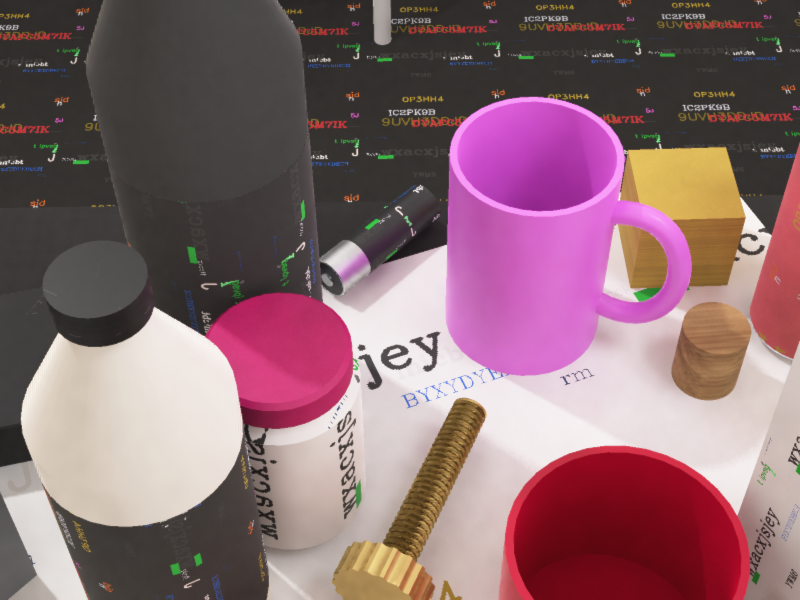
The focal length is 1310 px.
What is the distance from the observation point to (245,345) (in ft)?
1.584

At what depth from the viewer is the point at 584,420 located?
0.583 m

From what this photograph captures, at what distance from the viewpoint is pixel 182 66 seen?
0.427 m

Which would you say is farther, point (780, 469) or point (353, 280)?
point (353, 280)

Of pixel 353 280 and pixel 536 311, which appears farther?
pixel 353 280

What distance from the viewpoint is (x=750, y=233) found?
0.657 m

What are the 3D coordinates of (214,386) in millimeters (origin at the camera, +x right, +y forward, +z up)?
(-59, 412, -27)

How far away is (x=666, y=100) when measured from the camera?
6.680 feet

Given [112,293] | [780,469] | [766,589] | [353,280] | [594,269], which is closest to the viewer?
[112,293]

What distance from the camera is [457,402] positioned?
562 mm

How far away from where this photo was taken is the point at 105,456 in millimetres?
395

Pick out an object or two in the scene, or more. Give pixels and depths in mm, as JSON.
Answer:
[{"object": "mug", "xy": [542, 259], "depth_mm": 540}, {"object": "bolt", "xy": [414, 519], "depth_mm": 521}]

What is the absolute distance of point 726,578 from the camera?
471mm

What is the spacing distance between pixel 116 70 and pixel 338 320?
0.123 metres

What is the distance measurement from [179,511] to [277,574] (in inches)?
5.07

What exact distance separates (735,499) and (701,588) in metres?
0.066

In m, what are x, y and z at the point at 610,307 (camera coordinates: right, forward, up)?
(0.095, 0.589, -0.003)

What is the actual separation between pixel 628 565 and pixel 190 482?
0.679 ft
